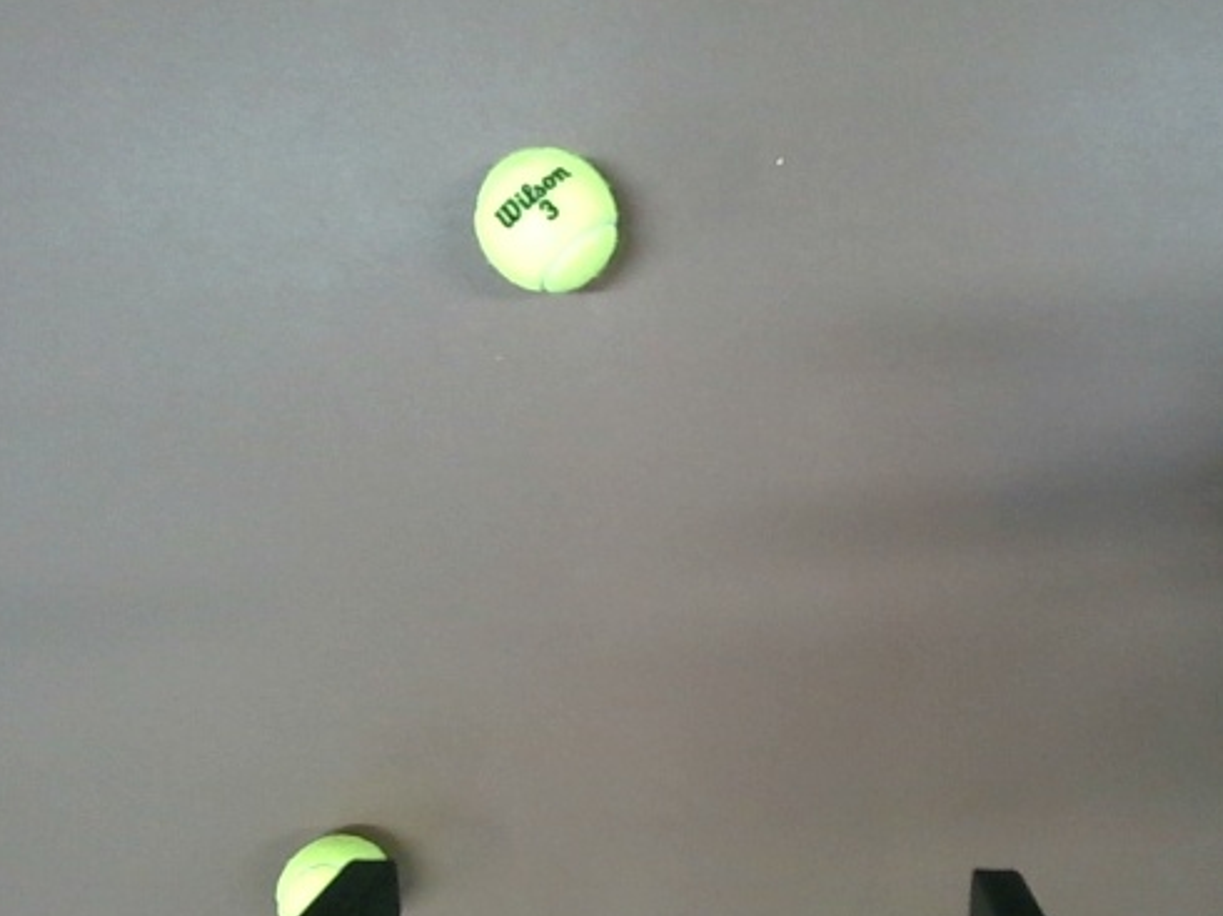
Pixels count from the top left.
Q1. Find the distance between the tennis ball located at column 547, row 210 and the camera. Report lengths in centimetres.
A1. 45.1

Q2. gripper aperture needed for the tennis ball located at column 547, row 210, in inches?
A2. 2.7

